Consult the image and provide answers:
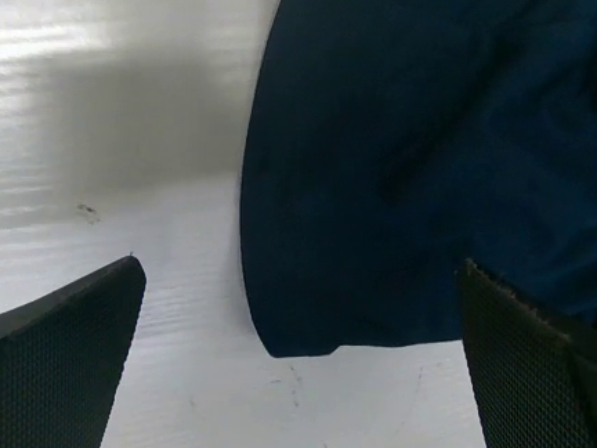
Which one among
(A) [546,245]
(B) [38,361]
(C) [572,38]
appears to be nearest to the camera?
(B) [38,361]

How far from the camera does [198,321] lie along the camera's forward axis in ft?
0.628

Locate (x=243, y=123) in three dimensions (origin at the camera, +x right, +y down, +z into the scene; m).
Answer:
(-0.017, -0.031, 0.170)

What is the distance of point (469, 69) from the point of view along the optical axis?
6.52 inches

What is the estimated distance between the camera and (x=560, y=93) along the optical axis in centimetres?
16.6

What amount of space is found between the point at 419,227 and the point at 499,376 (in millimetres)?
73

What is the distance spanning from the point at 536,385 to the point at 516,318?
0.014 m

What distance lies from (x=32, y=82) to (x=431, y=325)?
0.154 meters

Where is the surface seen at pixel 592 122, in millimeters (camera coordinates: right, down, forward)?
(92, -32, 166)

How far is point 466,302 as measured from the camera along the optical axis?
14.1 centimetres

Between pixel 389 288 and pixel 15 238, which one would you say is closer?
pixel 15 238

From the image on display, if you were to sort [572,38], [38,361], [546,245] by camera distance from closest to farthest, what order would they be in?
[38,361]
[572,38]
[546,245]

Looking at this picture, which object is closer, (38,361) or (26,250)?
(38,361)

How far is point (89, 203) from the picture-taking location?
168 mm

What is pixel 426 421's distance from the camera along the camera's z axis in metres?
0.235

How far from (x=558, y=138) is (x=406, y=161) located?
4.9 cm

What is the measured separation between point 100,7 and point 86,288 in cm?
8.0

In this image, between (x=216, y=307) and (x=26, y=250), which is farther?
(x=216, y=307)

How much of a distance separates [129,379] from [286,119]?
10.6 cm

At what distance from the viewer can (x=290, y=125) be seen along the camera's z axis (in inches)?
6.63

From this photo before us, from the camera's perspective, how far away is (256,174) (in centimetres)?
17.4

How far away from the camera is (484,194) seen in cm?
17.3

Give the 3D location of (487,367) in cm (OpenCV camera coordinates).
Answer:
(4.3, 3.3, 12.3)
